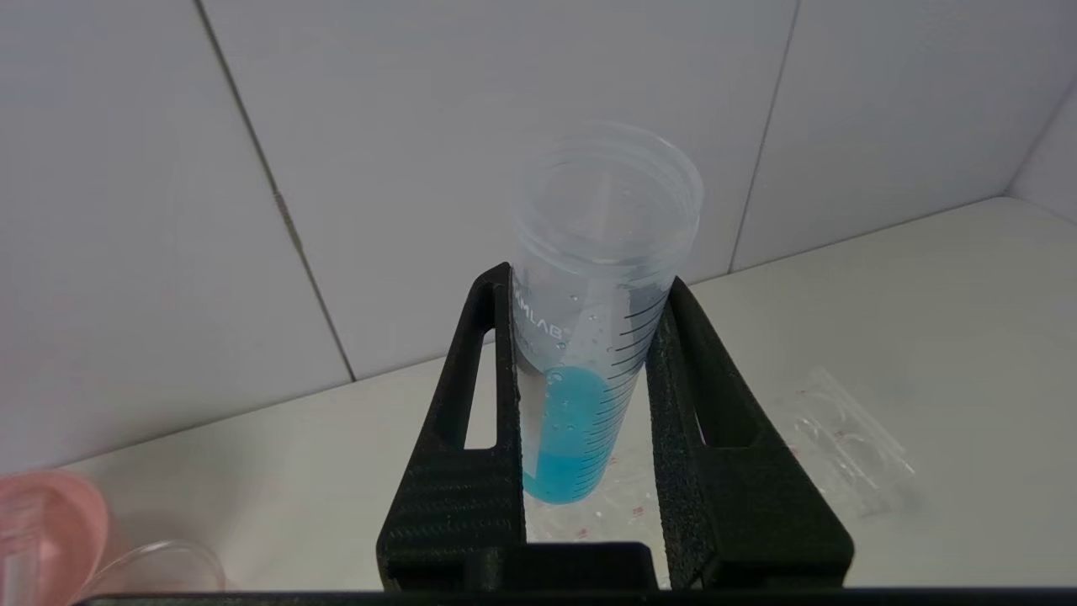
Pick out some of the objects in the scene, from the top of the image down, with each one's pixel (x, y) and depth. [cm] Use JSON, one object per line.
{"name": "clear plastic bag", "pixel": [858, 468], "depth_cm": 41.6}
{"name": "pink bowl", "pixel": [77, 534], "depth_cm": 37.0}
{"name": "clear beaker", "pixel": [174, 566], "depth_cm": 38.4}

